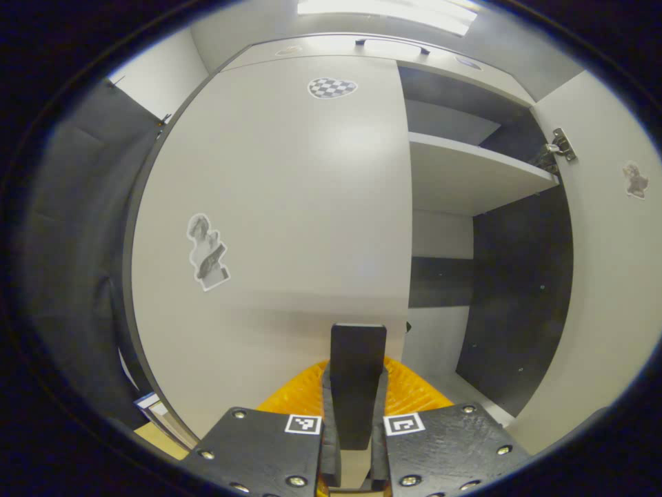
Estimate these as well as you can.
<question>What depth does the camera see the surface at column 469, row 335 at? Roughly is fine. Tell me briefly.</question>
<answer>Close to 42 cm.</answer>
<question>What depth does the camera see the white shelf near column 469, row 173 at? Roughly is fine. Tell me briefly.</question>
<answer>Close to 24 cm.</answer>
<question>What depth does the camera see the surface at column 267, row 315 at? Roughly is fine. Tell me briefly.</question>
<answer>Close to 15 cm.</answer>
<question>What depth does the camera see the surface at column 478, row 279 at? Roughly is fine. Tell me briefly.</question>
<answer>Close to 41 cm.</answer>
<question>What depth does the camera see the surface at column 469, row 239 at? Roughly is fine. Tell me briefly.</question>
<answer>Close to 45 cm.</answer>
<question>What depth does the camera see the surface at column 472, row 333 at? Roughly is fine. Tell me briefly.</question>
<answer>Close to 40 cm.</answer>
